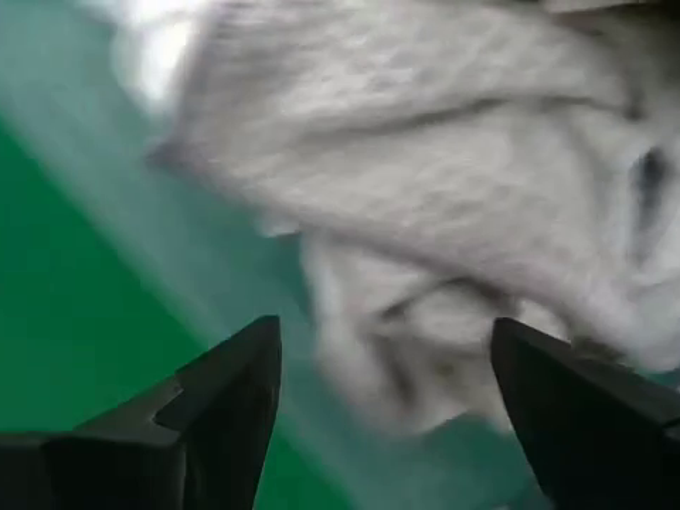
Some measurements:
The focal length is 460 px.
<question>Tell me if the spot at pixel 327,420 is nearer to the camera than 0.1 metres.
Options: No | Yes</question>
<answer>No</answer>
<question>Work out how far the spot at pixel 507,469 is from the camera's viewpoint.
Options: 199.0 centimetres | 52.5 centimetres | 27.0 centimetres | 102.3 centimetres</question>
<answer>27.0 centimetres</answer>
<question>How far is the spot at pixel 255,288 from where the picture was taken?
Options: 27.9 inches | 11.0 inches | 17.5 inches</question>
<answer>11.0 inches</answer>
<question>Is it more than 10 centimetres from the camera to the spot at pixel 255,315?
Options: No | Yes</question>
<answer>Yes</answer>
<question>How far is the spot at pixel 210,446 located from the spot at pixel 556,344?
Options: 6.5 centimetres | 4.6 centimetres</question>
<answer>6.5 centimetres</answer>
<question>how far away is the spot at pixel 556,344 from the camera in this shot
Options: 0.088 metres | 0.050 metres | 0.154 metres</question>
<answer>0.088 metres</answer>
